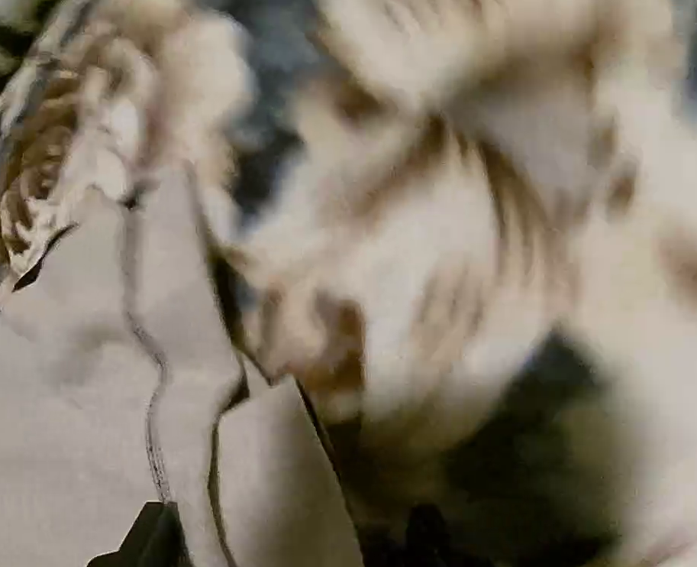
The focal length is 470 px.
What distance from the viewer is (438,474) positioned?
102 millimetres

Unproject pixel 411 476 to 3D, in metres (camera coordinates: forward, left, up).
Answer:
(0.104, -0.016, -0.045)

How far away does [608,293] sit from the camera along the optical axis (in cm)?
9.7

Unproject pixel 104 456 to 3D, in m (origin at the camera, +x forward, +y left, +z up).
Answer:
(0.121, 0.073, -0.050)

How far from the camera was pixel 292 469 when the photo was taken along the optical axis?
0.313ft

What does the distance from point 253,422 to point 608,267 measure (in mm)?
89

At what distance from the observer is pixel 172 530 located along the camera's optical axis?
0.094 meters

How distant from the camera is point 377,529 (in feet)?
0.330

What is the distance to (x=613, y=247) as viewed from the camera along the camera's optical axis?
98 mm

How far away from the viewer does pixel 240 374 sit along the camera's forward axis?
11.2 centimetres

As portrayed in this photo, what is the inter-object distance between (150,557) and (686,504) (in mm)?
124

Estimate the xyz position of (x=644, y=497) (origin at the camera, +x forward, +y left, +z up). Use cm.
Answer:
(8.6, -7.1, -4.4)

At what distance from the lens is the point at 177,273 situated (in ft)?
0.405

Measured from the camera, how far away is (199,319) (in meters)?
0.118

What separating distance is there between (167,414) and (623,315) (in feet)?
0.372
